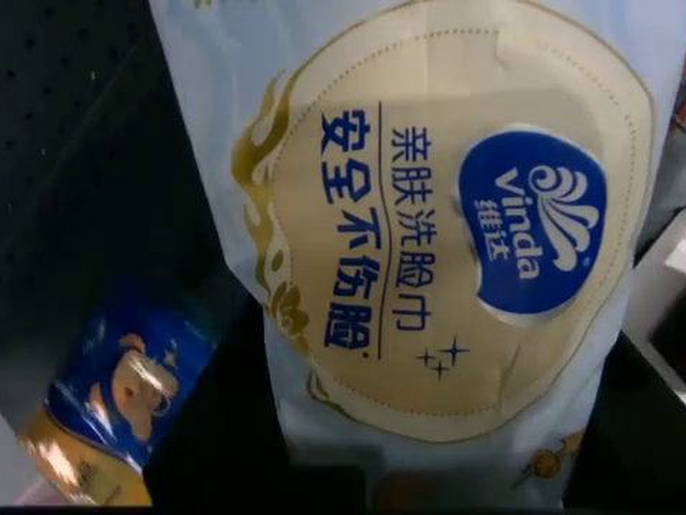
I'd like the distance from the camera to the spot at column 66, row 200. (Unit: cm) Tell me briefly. 42.9 cm or so.
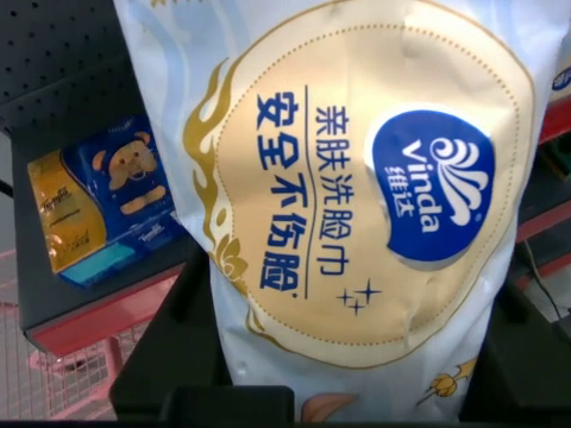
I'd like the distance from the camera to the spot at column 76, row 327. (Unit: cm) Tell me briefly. 39.9 cm or so.
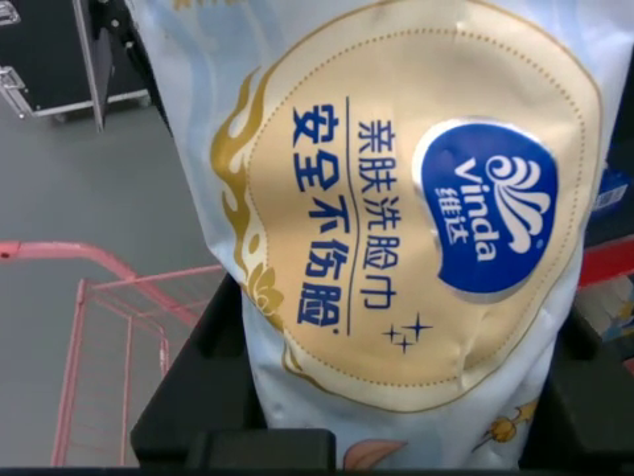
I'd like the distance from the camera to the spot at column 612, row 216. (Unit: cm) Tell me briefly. 45.5 cm or so.
